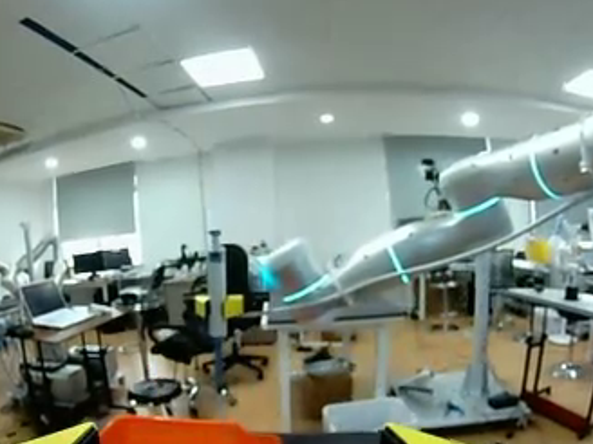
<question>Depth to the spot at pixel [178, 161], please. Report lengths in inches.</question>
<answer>216 in</answer>
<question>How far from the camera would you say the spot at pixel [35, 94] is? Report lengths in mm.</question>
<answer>2678 mm</answer>
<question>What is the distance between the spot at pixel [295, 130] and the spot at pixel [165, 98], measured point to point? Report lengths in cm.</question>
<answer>187 cm</answer>
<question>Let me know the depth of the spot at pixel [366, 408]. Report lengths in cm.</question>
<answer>173 cm</answer>
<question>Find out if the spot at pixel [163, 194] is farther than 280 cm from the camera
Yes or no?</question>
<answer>yes</answer>
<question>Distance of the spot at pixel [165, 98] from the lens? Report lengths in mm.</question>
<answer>3589 mm</answer>
